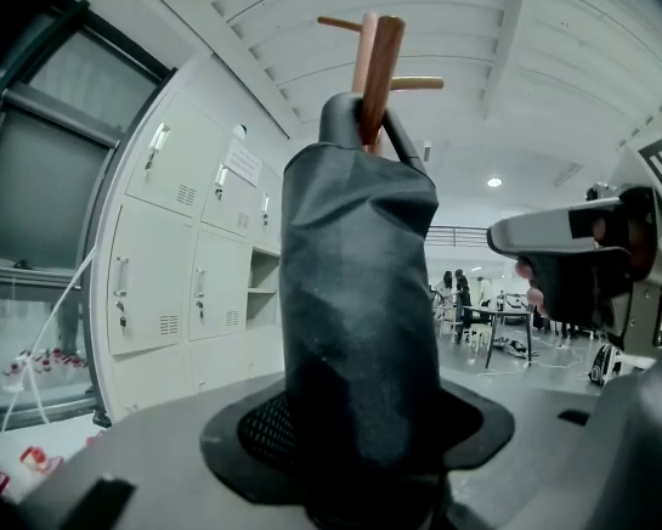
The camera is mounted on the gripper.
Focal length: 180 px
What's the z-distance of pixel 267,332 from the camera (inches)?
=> about 39.3 in
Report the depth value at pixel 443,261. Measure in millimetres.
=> about 5147 mm
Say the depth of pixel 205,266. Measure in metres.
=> about 0.665 m
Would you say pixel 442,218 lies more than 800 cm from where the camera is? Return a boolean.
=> false
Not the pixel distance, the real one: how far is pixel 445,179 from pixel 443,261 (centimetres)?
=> about 271.7 cm
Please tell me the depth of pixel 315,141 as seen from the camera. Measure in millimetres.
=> about 1740 mm
